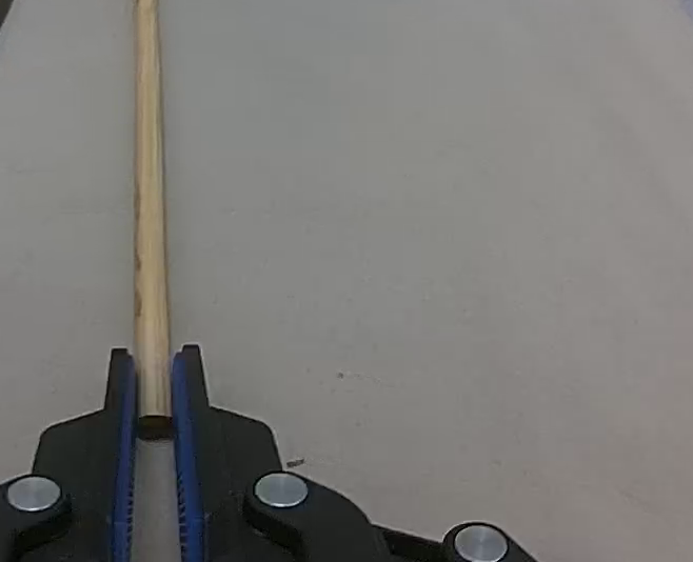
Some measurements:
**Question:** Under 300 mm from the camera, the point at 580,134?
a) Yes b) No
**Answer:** a)

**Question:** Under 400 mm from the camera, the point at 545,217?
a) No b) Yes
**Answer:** b)

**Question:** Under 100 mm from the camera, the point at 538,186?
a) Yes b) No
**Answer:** b)

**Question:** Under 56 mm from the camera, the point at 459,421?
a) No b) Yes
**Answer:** a)

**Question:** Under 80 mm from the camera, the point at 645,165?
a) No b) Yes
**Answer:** a)

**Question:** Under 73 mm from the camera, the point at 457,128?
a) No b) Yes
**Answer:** a)

